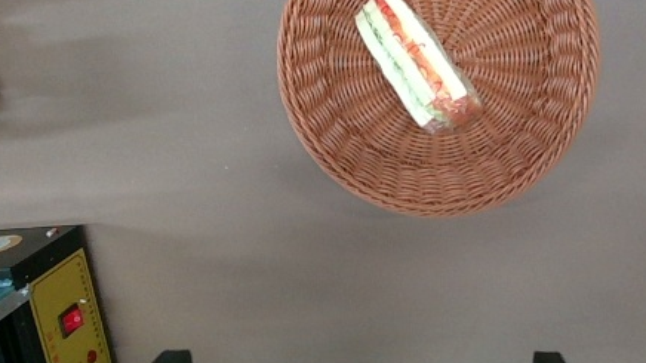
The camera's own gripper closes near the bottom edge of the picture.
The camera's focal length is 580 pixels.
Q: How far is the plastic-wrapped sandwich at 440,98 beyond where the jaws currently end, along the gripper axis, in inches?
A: 12.3 inches
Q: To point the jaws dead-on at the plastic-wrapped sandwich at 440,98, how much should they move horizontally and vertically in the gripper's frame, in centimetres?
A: 3.9 centimetres right, 6.4 centimetres up
